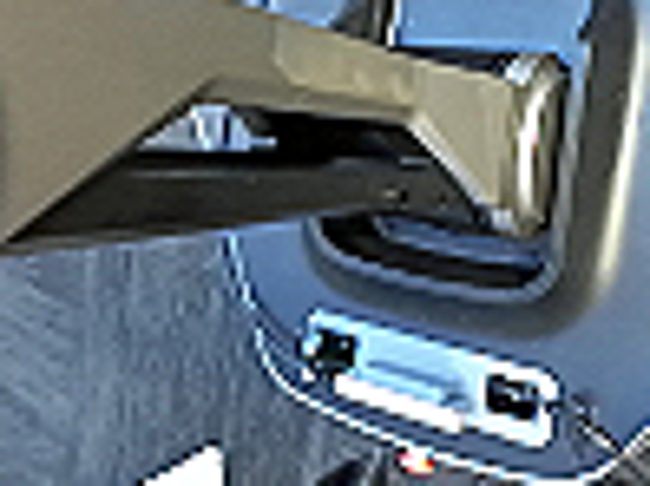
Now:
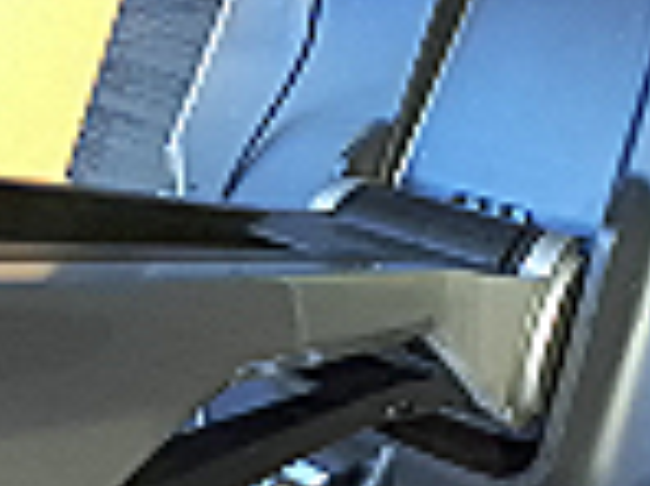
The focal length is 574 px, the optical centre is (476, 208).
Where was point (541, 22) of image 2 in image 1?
out of view
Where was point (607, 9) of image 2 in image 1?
out of view
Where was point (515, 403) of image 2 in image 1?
[513, 207]
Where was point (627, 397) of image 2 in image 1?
[624, 200]
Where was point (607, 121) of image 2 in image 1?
out of view
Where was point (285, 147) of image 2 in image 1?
hidden
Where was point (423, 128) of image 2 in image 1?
out of view
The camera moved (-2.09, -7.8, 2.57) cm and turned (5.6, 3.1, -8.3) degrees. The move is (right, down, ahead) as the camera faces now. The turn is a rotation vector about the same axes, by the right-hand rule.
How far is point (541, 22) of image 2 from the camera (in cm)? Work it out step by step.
In image 1: out of view, so can't triangulate
Estimated depth: about 49.6 cm
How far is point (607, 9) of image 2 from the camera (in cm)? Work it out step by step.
In image 1: out of view, so can't triangulate
Estimated depth: about 48.2 cm
